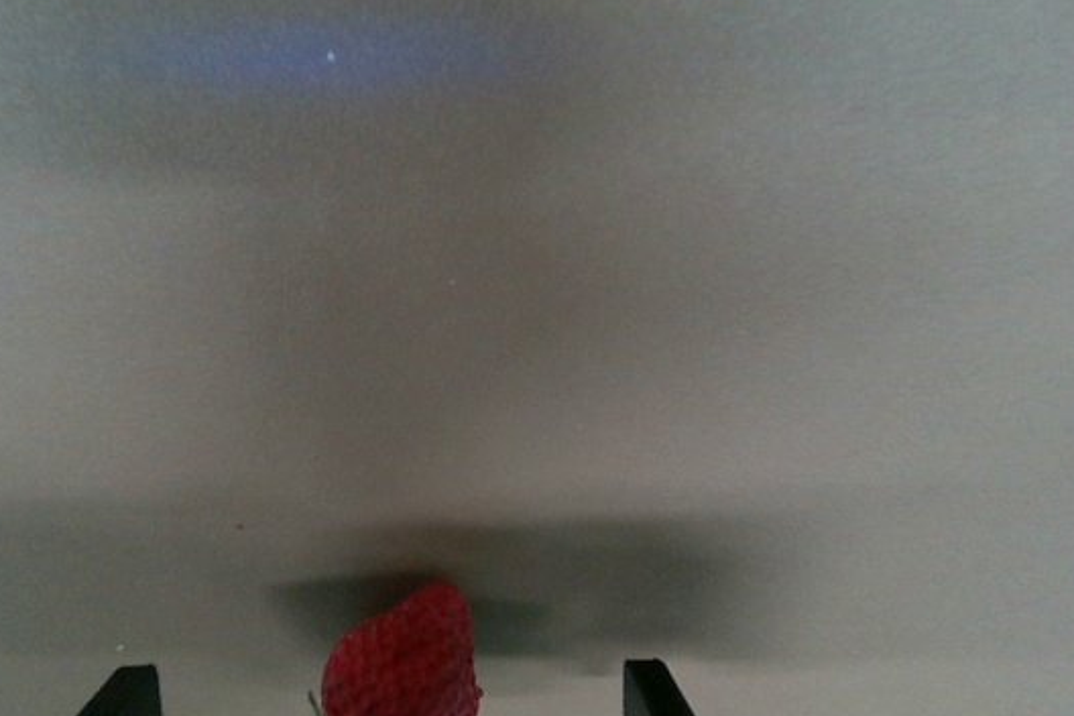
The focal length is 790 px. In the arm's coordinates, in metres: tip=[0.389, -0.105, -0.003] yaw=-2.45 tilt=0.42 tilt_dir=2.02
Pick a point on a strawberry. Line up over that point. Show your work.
Strawberry: at (397, 694)
Going straight down, the gripper lands at: (394, 680)
Gap right in the image ≈ 0.003 m
Gap up in the image ≈ 0.011 m
Image right, in the arm's axes = (cos(yaw), sin(yaw)) = (cos(-2.45), sin(-2.45)) = (-0.770, -0.638)
Image up, in the arm's axes = (-sin(yaw), cos(yaw)) = (0.638, -0.770)
Move = gap right * image right + gap up * image up = 0.003 * (-0.770, -0.638) + 0.011 * (0.638, -0.770) = (0.005, -0.010) m
New position = tip + move = (0.389, -0.105) + (0.005, -0.010) = (0.394, -0.115) m
Length of the move = sqrt(0.005^2 + (-0.010)^2) = 0.011 m
Lined up already (within 0.02 m)? 0.011 < 0.02, so yes
